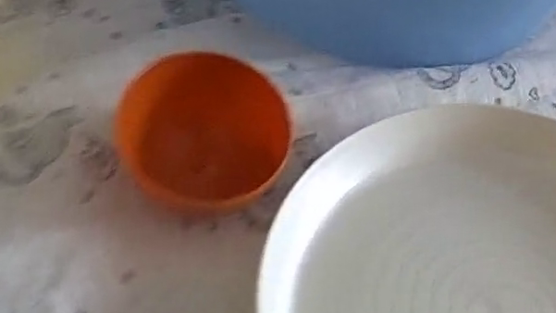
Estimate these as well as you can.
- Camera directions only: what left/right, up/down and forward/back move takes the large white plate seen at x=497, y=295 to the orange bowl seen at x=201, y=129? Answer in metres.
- left 0.111 meters; up 0.065 meters; forward 0.038 meters
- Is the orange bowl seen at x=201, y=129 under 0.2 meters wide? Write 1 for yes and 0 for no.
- 1
